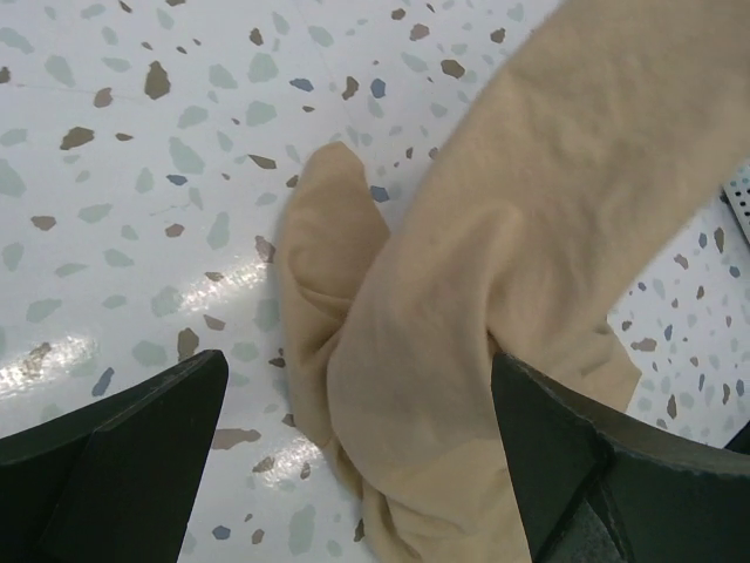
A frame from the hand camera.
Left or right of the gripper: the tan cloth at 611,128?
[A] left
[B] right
[B]
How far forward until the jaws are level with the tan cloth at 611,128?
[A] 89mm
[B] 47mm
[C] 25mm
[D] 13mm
[A]
